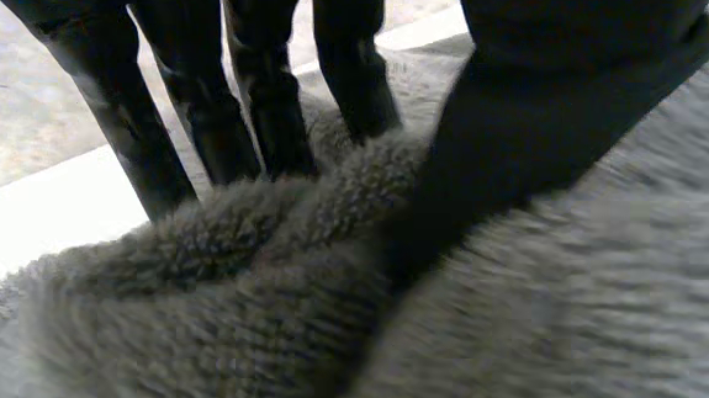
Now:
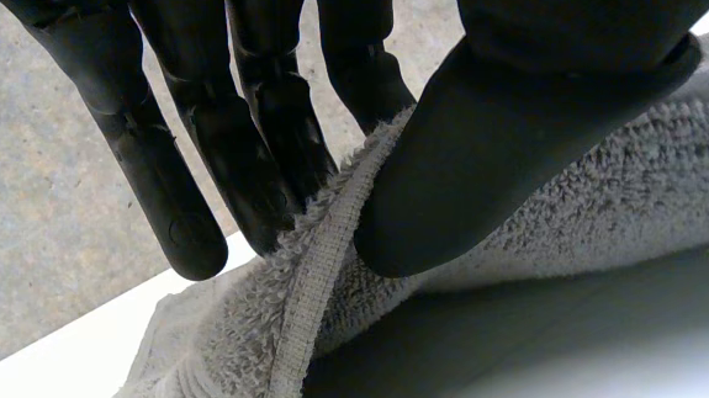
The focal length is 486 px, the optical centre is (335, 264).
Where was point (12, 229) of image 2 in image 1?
out of view
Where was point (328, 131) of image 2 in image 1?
hidden
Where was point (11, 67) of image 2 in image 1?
out of view
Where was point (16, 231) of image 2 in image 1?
out of view
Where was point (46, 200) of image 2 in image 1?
out of view
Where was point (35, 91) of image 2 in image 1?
out of view
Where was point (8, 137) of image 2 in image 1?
out of view
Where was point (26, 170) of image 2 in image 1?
out of view
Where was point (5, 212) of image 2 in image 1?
out of view
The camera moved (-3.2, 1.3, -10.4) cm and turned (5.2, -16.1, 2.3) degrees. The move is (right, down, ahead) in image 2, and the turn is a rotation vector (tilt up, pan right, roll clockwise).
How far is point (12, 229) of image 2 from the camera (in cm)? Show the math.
Match in image 1: out of view, so can't triangulate
Depth by eye ≈ 59.6 cm
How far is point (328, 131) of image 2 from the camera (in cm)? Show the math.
Match in image 1: hidden, so can't triangulate
Depth by eye ≈ 71.5 cm
